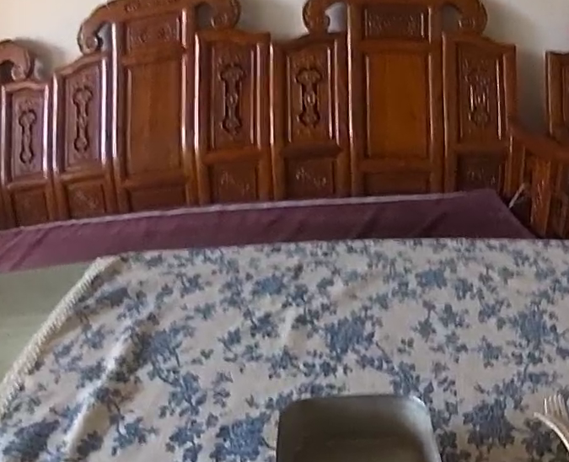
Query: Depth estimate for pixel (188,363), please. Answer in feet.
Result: 1.9
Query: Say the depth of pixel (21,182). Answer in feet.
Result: 5.2
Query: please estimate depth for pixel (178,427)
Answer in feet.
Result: 1.5
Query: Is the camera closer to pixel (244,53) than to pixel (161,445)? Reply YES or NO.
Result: NO
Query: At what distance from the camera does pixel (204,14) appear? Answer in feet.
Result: 4.8
